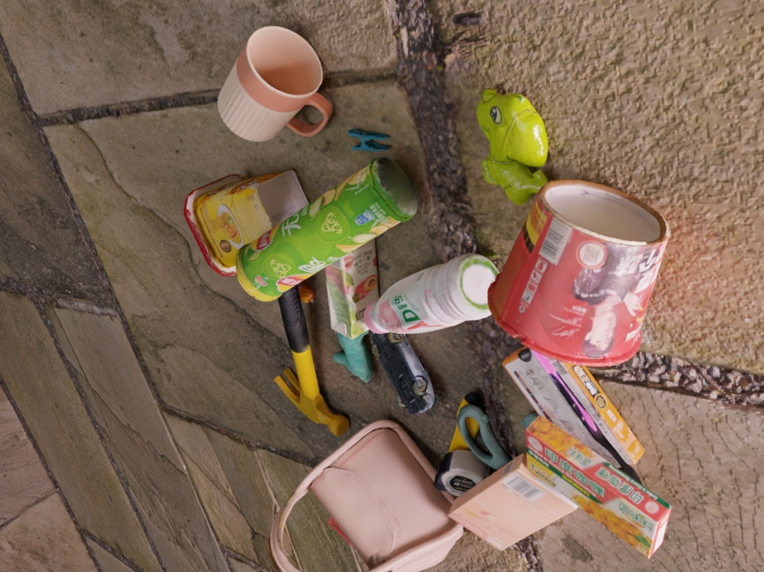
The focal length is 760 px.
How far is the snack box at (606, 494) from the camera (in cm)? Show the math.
Edges: (525, 435), (665, 534)
Actual span ≈ 17.2 cm
Span in pixels = √((665 - 525)² + (534 - 435)²) = 171 px
Distance = focal length · actual span / span in pixels = 760 · 17.2 / 171 = 76.4 cm
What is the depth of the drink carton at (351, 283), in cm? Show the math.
Edges: (349, 253), (357, 337)
Actual span ≈ 10.2 cm
Span in pixels = √((357 - 349)² + (337 - 253)²) = 84 px
Distance = focal length · actual span / span in pixels = 760 · 10.2 / 84 = 92.3 cm
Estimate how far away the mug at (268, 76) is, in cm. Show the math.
Edges: (267, 26), (267, 140)
Actual span ≈ 12.6 cm
Span in pixels = 140 - 26 = 114 px
Distance = focal length · actual span / span in pixels = 760 · 12.6 / 114 = 84.0 cm
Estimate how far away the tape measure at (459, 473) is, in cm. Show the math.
Edges: (473, 452), (439, 490)
Actual span ≈ 6.1 cm
Span in pixels = √((473 - 439)² + (490 - 452)²) = 51 px
Distance = focal length · actual span / span in pixels = 760 · 6.1 / 51 = 90.9 cm
